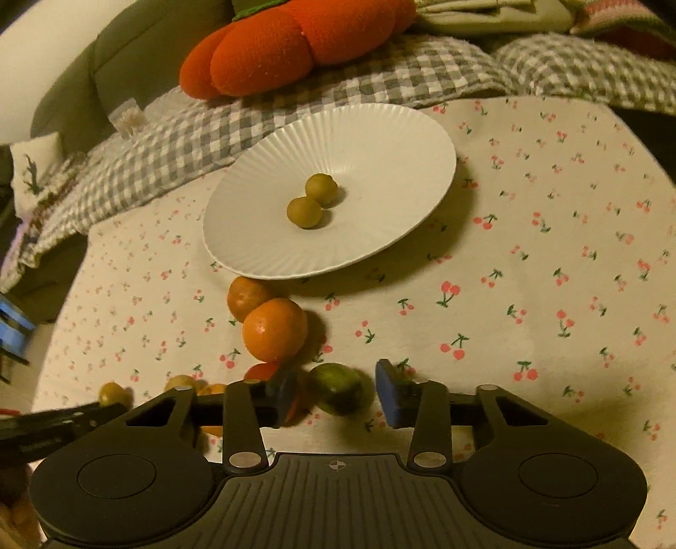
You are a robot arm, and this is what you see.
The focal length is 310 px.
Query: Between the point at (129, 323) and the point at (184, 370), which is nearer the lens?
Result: point at (184, 370)
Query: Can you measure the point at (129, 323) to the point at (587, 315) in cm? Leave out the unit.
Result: 39.7
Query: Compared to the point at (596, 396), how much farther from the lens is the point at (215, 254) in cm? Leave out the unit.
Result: 9.4
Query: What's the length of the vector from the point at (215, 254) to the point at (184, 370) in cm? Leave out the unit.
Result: 9.5
